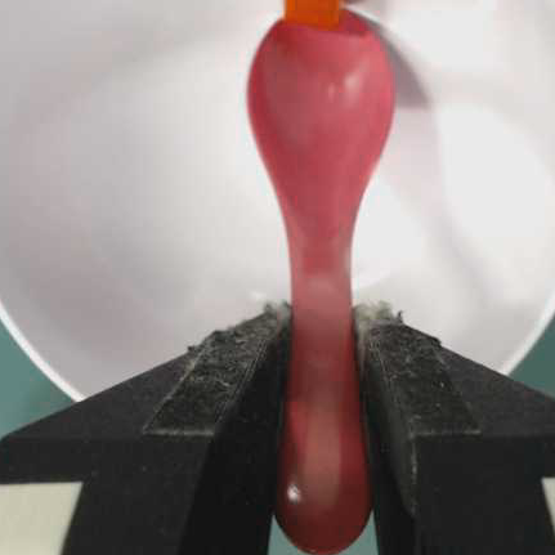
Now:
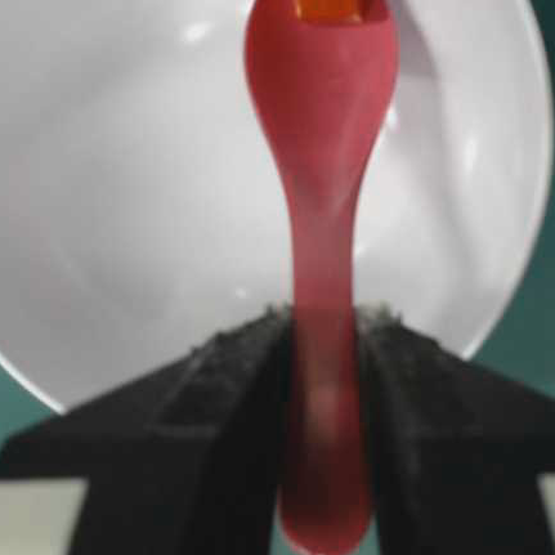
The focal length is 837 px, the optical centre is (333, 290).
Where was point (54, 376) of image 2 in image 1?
[55, 344]
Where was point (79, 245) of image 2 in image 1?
[95, 207]
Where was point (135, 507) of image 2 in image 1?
on the gripper
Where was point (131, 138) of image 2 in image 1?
[164, 104]
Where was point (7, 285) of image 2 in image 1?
[18, 241]
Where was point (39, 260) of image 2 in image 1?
[53, 218]
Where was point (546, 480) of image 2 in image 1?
on the gripper
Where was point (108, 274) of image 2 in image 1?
[120, 241]
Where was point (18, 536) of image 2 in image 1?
on the gripper
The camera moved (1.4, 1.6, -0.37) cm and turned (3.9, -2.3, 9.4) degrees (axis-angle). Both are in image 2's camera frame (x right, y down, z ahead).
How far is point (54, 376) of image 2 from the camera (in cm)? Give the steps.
Same point in image 1: (55, 344)
Lens distortion: small
Without the rotation = (55, 344) rotated by (-3.9, 2.3, -9.4) degrees = (107, 442)
Shift in y = 442 − 376 = 66 px
Pixels from centre = 442 − 290 = 152 px
Depth = (focal length × move down − pixels from centre × move ahead) / shift = (837 × 1.6 − 152 × (-0.37)) / 66 = (1339.2 − (-56.24)) / 66 = 1395.44 / 66 = 21.1 cm
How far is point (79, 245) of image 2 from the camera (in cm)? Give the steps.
Same point in image 1: (95, 207)
Lens distortion: small
Without the rotation = (95, 207) rotated by (-3.9, 2.3, -9.4) degrees = (126, 301)
Shift in y = 301 − 245 = 56 px
Pixels from centre = 301 − 290 = 11 px
Depth = (focal length × move down − pixels from centre × move ahead) / shift = (837 × 1.6 − 11 × (-0.37)) / 56 = (1339.2 − (-4.07)) / 56 = 1343.27 / 56 = 24.0 cm
